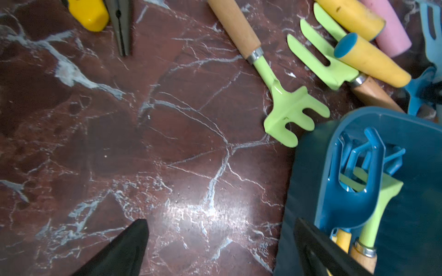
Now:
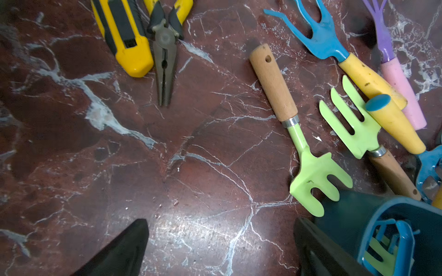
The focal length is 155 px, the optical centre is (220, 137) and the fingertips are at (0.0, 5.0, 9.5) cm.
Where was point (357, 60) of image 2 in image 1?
out of view
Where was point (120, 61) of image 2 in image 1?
[73, 13]
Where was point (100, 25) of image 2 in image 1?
out of view
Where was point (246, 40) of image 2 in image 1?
out of view
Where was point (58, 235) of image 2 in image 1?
[49, 183]
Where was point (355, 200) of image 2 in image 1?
[330, 127]
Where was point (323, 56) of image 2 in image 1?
out of view
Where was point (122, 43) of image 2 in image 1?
out of view
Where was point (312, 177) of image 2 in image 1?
[287, 114]
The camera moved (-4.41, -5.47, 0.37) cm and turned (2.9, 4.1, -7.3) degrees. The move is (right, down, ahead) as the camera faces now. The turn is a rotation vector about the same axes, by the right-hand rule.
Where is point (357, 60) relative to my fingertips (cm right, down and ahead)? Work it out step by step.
In image 1: out of view, so can't triangulate
Depth ≈ 19.8 cm
Right of the camera ≈ 17.5 cm
Down from the camera ≈ -9.3 cm
From the fingertips = (right, down, depth) − fingertips = (17.5, -9.3, 19.8) − (0.0, 5.0, 9.5) = (17.5, -14.3, 10.3) cm
Would the fingertips close on that exact spot? no
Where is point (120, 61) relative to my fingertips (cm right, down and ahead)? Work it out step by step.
In image 1: (73, 13)
Lens distortion: small
Without the rotation = (73, 13) rotated by (-2.9, -4.1, 7.3) degrees = (75, -1)
Shift in y = -1 − 61 = -62 px
Pixels from centre = -1 − 137 = -138 px
Depth = (focal length × move down − pixels from centre × move ahead) ÷ shift = (155 × (-5.47) − (-138) × 0.37) ÷ (-62) = (-847.85 − (-51.06)) ÷ (-62) = -796.79 ÷ (-62) = 12.9 cm
Right of the camera ≈ -8.4 cm
Down from the camera ≈ -5.9 cm
From the fingertips = (right, down, depth) − fingertips = (-8.4, -5.9, 12.9) − (0.0, 5.0, 9.5) = (-8.4, -10.9, 3.4) cm
Would the fingertips close on that exact spot? no
